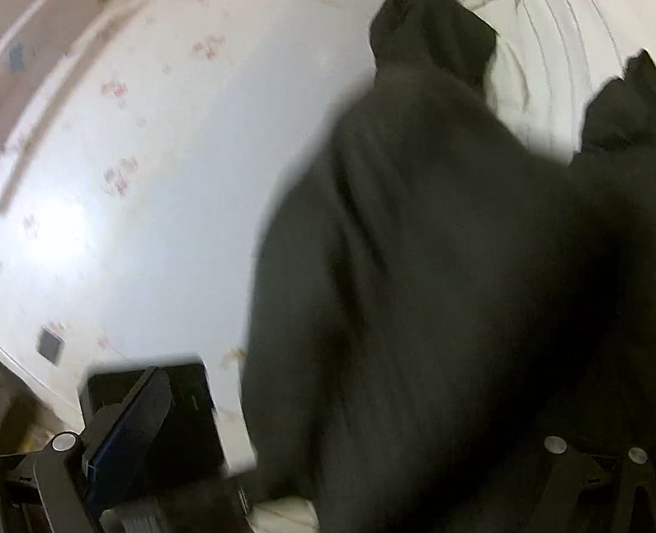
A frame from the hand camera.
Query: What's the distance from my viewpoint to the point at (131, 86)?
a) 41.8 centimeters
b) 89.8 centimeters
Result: b) 89.8 centimeters
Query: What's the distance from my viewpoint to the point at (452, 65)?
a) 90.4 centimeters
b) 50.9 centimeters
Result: b) 50.9 centimeters
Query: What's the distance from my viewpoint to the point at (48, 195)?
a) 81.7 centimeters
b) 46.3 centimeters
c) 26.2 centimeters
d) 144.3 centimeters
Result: a) 81.7 centimeters
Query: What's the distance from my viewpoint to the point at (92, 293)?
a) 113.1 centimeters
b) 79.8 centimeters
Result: b) 79.8 centimeters
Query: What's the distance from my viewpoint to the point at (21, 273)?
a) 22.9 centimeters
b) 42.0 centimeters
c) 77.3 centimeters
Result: c) 77.3 centimeters
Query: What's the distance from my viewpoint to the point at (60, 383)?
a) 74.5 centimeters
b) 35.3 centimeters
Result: a) 74.5 centimeters
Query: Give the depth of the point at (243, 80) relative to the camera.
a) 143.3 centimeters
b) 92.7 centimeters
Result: b) 92.7 centimeters
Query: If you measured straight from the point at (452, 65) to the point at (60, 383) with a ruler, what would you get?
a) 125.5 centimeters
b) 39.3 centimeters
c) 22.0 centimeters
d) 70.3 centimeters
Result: a) 125.5 centimeters
